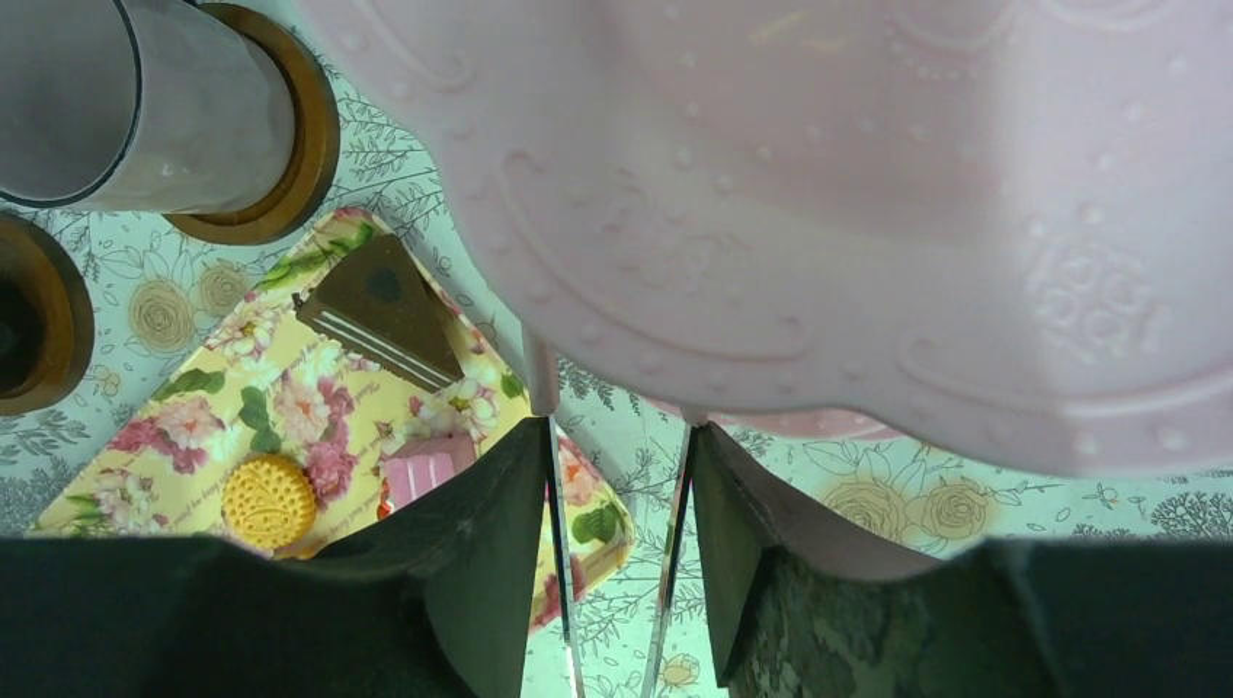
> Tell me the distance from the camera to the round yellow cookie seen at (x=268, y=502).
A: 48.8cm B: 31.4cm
B
